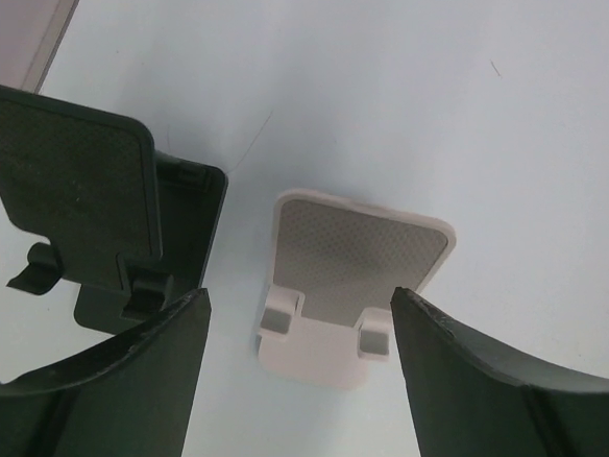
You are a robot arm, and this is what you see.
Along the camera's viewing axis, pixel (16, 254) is 26.9 centimeters out.
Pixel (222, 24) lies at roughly 28.3 centimeters from the camera.
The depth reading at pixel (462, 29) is 27.9 centimeters.
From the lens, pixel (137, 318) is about 18.1 centimeters away.
